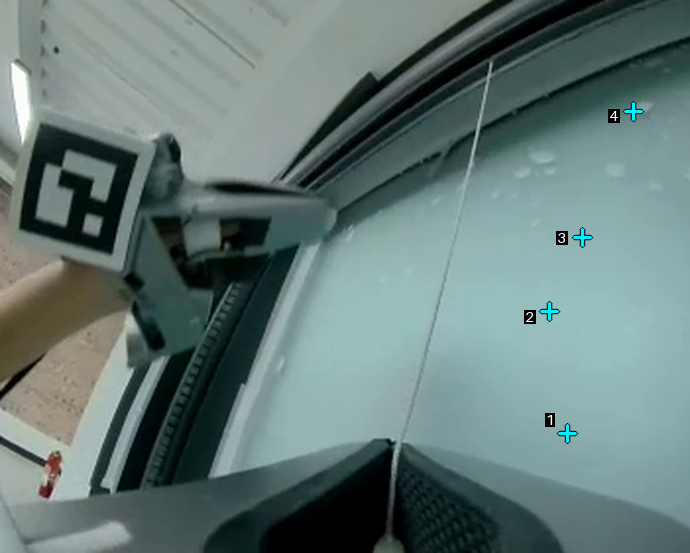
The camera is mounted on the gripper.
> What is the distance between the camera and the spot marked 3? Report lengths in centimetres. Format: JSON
{"result_cm": 17.0}
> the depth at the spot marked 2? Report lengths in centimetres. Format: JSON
{"result_cm": 16.4}
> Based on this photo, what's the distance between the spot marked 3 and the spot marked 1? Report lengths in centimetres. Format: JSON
{"result_cm": 13.5}
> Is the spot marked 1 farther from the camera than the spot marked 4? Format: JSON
{"result": false}
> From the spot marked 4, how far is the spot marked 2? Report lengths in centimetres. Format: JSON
{"result_cm": 22.1}
